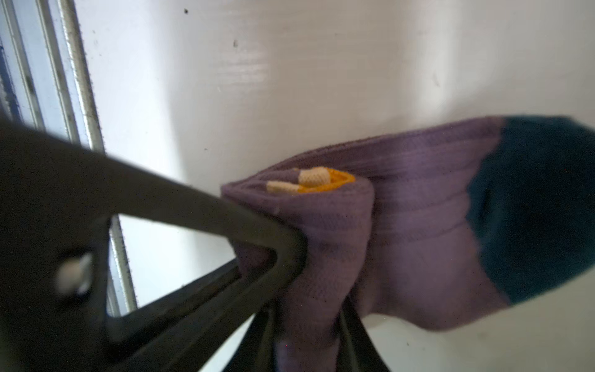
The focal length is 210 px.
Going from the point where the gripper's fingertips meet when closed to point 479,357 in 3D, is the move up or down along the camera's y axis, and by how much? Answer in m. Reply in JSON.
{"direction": "down", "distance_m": 0.033}

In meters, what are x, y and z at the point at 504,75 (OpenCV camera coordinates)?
(0.074, -0.036, 0.077)

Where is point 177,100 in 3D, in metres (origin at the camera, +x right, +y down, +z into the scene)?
(-0.068, -0.040, 0.113)

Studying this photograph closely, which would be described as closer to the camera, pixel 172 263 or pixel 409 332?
pixel 409 332

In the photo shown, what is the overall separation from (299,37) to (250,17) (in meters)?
0.025

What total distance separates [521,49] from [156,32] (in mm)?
159

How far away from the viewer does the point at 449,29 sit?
7.8 centimetres

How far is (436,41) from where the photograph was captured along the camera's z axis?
8.0 centimetres

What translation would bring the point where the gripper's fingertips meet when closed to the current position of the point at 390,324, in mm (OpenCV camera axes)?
(48, 22, 18)

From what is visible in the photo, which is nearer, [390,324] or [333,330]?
[333,330]

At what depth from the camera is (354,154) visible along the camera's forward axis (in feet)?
0.303

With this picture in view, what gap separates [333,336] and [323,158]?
0.067 m

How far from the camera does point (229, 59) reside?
0.101m

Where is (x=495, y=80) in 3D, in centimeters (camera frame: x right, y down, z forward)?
(7.2, -3.5, 7.8)

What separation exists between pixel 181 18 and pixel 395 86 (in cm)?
10.6

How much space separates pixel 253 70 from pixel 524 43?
10.5cm

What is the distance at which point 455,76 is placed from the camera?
81 millimetres

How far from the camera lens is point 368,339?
0.065m

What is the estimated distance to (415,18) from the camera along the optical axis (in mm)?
80

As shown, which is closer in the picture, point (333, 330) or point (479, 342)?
point (333, 330)

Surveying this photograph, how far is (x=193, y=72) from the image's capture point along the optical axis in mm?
107

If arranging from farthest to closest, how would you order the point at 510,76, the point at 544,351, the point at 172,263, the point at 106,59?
the point at 172,263
the point at 106,59
the point at 544,351
the point at 510,76

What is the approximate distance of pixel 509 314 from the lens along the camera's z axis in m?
0.097

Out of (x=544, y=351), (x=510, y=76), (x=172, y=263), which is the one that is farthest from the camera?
(x=172, y=263)

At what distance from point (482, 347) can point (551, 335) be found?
2.8 centimetres

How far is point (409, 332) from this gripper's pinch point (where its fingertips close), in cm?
6.4

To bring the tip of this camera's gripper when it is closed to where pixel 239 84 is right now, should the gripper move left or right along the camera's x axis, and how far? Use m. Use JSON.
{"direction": "left", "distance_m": 0.030}
